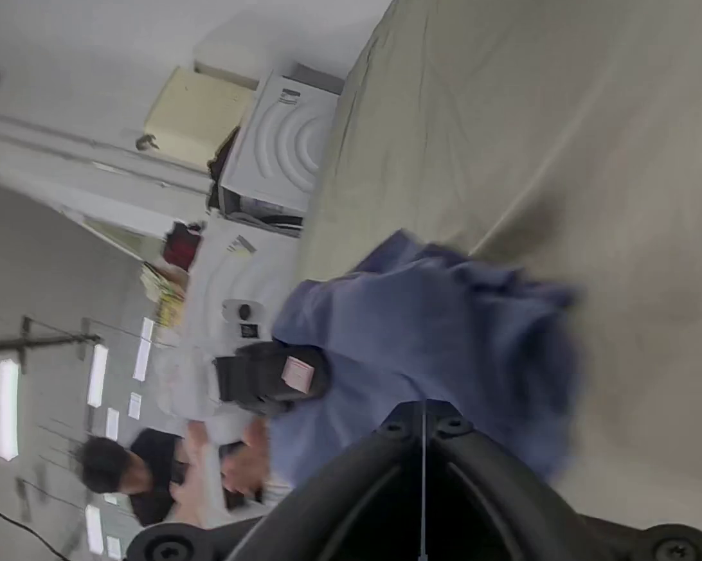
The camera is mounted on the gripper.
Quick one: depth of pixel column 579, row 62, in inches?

5.1

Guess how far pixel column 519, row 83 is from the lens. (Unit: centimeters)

18.0

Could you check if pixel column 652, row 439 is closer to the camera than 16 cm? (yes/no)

Yes

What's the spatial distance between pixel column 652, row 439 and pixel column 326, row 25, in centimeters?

152.5

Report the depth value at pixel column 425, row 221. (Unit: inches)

11.0

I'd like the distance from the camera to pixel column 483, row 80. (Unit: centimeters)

22.6

